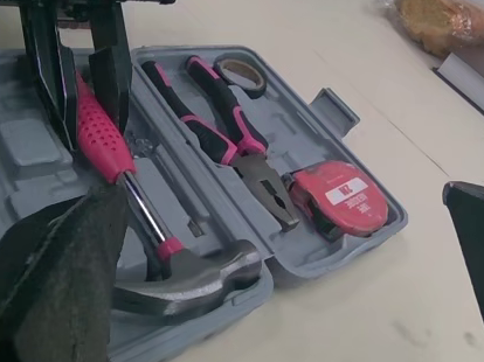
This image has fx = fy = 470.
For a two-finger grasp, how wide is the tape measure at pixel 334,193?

About 5.6 cm across.

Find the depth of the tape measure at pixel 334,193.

Approximately 29.0 cm.

